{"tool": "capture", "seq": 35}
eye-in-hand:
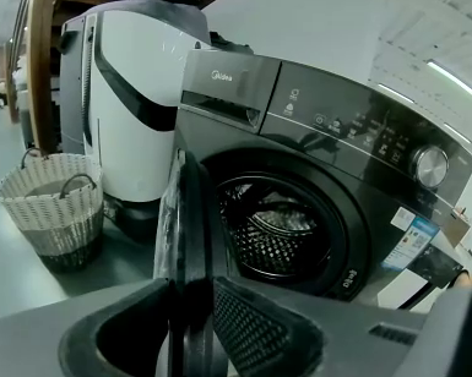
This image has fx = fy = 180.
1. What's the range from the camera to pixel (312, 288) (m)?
The range from the camera to pixel (312, 288) is 0.438 metres.
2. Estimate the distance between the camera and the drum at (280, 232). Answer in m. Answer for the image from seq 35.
The photo places the drum at (280, 232) at a depth of 0.863 metres.
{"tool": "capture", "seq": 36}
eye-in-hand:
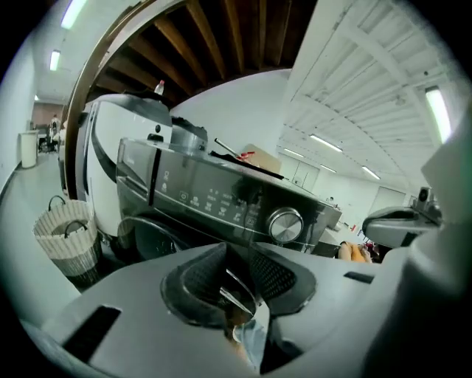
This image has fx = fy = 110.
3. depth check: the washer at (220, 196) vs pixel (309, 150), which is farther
Checking the washer at (220, 196) against pixel (309, 150), the farther from the camera turns out to be pixel (309, 150).
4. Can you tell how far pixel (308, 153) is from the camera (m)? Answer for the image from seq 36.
The distance from the camera to pixel (308, 153) is 4.815 metres.
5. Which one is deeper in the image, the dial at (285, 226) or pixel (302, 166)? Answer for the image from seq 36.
In terms of distance to the camera, between pixel (302, 166) and the dial at (285, 226) the larger belongs to pixel (302, 166).
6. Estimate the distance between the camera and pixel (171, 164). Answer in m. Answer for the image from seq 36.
The distance between the camera and pixel (171, 164) comes out to 0.200 metres.
